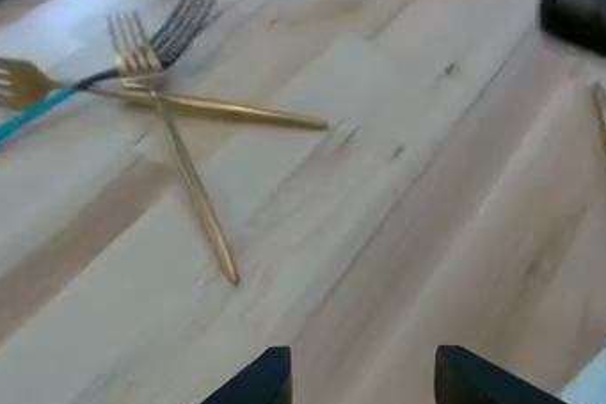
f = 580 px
If the robot visits the gold fork at (15, 86) first and then the gold rod-like handle at (196, 193), which way does it travel between them, left or right?
right

If the image is covered over from the bottom upward, is the utensil at (137, 59) hidden before the gold rod-like handle at (196, 193)?
no

A person faces the camera. To push the gold rod-like handle at (196, 193) toward the gold fork at (15, 86), which way should they slide it, their left or right?
right

To group a napkin with the utensil at (137, 59), which side of the photo, left or right, should it be placed on?
left

Would shifting the gripper to the left, as the camera sees it, shrink its sideways misalignment with the utensil at (137, 59)?
yes

